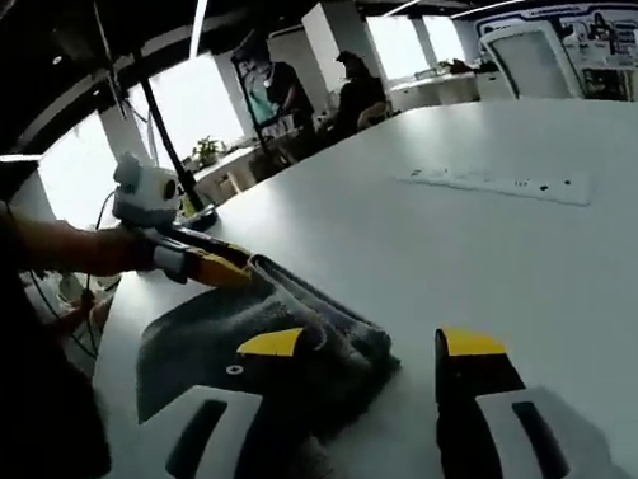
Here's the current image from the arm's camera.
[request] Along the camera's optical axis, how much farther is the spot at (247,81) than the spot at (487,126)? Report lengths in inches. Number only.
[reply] 48.8
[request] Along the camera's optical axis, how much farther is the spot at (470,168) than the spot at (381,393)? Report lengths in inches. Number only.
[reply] 7.4
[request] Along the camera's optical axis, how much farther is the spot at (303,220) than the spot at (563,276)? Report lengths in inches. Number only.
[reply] 10.7
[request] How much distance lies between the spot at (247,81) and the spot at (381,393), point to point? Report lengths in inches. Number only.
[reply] 81.4
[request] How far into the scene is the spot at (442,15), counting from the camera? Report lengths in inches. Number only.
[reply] 171.9
